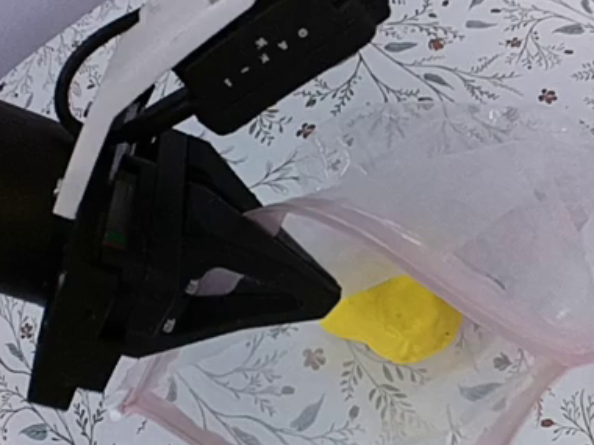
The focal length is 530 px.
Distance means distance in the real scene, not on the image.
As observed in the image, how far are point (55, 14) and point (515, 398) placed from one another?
28.95 inches

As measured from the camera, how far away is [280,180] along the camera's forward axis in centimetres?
43.9

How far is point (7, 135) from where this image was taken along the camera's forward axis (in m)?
0.14

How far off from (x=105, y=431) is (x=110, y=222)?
31.6 centimetres

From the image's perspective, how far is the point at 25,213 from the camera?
135mm

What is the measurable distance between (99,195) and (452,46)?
1.354 feet

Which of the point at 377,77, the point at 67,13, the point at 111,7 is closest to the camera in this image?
the point at 377,77

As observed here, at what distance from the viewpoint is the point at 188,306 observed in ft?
0.60

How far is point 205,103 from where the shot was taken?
4.77 inches

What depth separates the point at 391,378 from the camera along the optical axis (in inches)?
13.55

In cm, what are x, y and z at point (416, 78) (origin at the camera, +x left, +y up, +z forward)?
(-10.5, 12.9, 45.5)

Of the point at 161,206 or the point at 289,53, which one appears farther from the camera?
the point at 161,206

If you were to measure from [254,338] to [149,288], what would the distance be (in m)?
0.26

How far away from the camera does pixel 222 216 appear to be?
0.525ft

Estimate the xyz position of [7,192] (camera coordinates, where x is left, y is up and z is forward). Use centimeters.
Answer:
(8.0, 0.8, 13.3)

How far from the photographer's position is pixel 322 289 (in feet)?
0.62

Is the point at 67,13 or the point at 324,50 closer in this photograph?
the point at 324,50

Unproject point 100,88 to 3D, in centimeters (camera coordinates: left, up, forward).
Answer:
(4.6, 3.1, 11.6)

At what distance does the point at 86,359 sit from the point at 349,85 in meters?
0.39

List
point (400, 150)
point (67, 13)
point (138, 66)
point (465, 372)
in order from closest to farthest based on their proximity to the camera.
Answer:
1. point (138, 66)
2. point (465, 372)
3. point (400, 150)
4. point (67, 13)

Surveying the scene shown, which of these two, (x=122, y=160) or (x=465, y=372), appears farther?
(x=465, y=372)

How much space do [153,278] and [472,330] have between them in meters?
0.27

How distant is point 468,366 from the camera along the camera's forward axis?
13.15 inches
